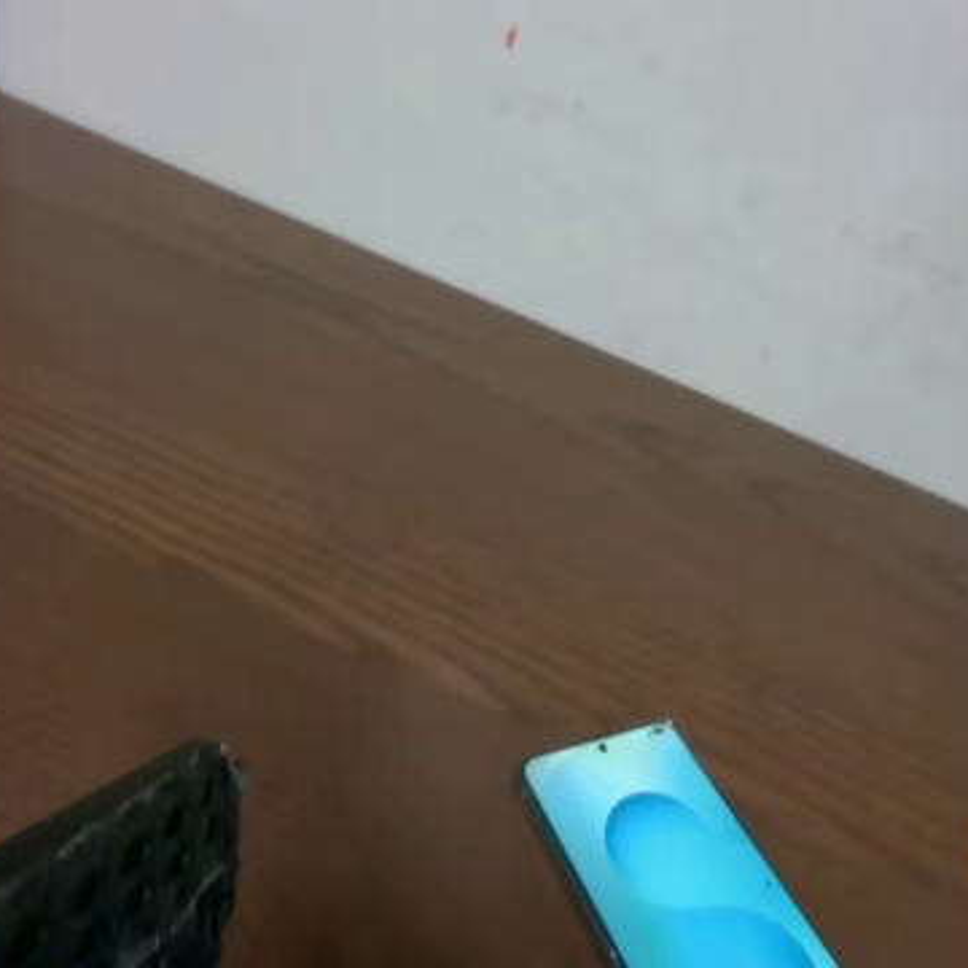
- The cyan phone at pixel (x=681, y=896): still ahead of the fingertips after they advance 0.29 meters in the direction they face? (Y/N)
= N.
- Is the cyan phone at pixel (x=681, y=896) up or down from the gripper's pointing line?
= down
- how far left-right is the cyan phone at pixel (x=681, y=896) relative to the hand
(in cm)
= 2.1 to the right
